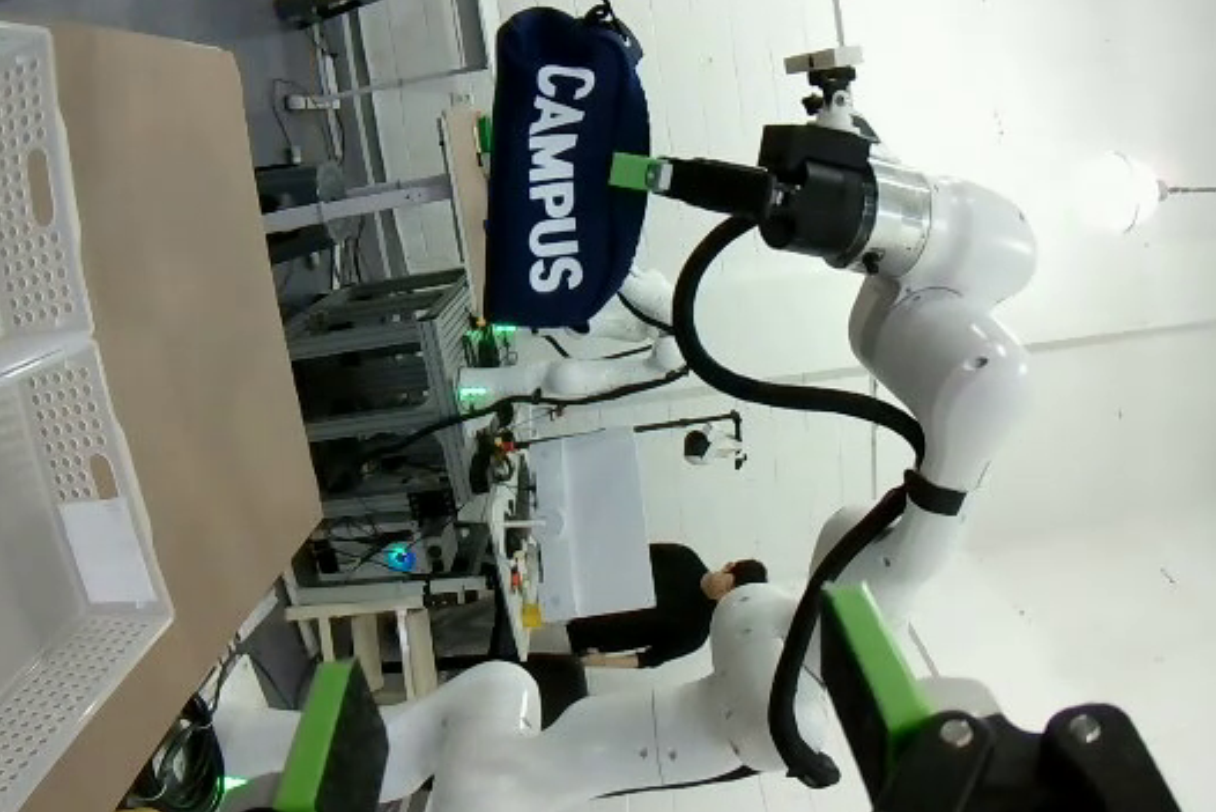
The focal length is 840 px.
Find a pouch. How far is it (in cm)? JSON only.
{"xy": [562, 181], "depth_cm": 51.2}
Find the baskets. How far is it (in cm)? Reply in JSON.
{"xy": [28, 200], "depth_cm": 46.5}
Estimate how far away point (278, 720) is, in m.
0.90
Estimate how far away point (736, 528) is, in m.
4.66
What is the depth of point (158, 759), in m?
0.76
